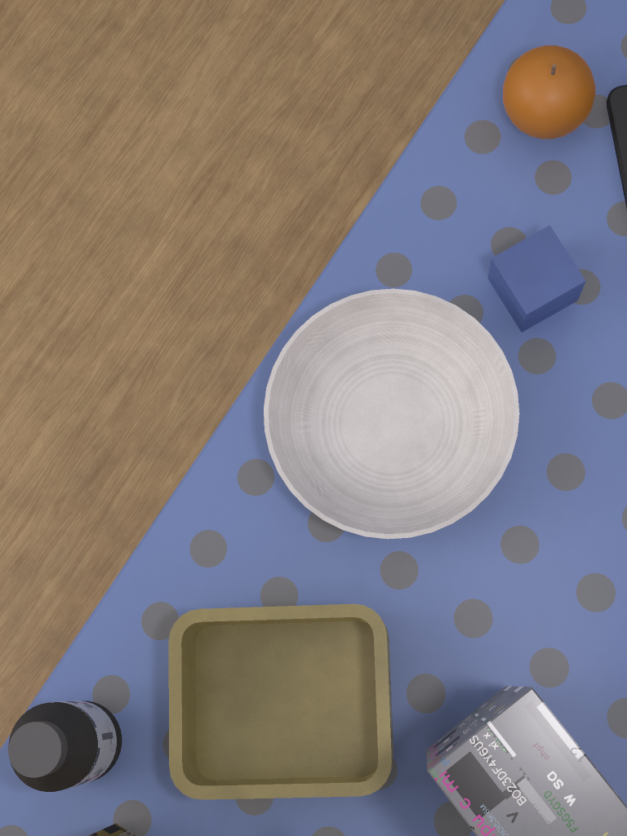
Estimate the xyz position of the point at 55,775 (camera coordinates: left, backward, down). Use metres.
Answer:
(0.145, -0.739, 0.201)

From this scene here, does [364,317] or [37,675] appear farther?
[37,675]

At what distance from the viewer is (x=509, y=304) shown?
33.22 inches

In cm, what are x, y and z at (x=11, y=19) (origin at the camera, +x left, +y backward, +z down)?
(43.9, -191.1, -58.1)

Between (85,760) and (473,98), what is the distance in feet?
1.629

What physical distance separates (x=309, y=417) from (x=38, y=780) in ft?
0.904

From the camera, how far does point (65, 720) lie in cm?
74.8

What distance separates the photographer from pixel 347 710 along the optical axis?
814 mm

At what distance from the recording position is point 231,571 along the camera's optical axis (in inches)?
33.08

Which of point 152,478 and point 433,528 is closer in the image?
point 433,528

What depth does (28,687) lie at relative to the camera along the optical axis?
1.717 meters

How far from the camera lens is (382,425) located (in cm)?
84.7

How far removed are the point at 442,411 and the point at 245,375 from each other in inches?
37.37

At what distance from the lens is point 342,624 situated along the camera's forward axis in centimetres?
82.5

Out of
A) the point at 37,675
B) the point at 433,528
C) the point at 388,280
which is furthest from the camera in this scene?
the point at 37,675

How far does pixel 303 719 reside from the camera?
2.674ft

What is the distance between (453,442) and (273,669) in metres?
0.184
